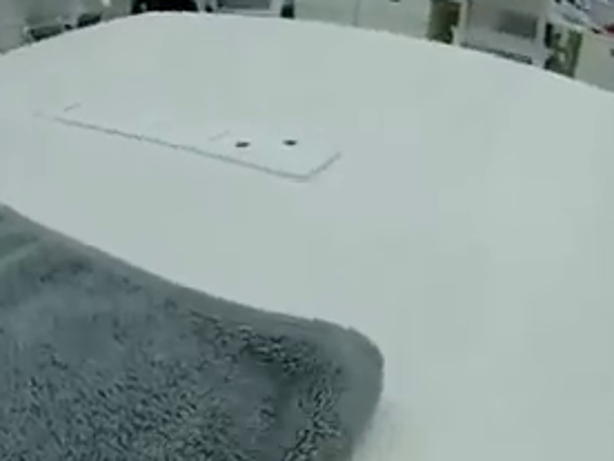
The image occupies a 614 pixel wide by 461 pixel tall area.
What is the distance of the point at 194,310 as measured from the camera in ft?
0.55

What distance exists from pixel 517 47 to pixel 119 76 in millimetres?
2223

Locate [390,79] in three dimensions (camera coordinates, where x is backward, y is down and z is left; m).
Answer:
(-0.514, -0.173, -0.096)

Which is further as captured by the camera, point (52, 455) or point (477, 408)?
point (477, 408)

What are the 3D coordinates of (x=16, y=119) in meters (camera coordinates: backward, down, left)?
(-0.388, -0.115, 0.278)

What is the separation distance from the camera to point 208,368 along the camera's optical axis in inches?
5.76

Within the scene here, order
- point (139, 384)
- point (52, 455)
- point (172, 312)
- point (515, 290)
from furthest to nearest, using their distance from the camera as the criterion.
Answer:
point (515, 290) > point (172, 312) > point (139, 384) > point (52, 455)

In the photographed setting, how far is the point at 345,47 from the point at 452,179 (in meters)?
0.41

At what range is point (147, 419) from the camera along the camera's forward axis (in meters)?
0.13

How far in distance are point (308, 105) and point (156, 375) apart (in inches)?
12.37

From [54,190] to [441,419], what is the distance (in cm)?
25.6

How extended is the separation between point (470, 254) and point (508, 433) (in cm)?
10.6

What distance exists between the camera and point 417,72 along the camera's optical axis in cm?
55.2

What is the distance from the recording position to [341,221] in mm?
253

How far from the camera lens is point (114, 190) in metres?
0.27

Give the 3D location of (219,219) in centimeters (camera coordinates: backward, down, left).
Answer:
(-24.8, -0.6, 4.6)

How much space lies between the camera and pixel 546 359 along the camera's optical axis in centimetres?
17.6

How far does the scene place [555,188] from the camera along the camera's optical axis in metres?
0.31

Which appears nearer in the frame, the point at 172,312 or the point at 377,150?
the point at 172,312

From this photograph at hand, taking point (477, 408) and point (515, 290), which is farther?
point (515, 290)

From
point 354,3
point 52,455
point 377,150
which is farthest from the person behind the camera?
point 354,3

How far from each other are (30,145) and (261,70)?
0.894 feet

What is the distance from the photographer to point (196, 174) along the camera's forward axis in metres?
0.29
